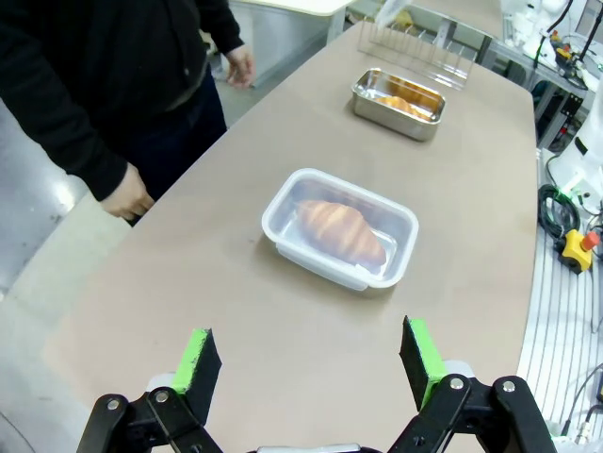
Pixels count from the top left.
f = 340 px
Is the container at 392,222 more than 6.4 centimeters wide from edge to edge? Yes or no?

yes

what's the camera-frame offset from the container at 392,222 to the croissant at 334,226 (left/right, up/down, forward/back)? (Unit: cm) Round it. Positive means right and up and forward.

-8, -1, -1

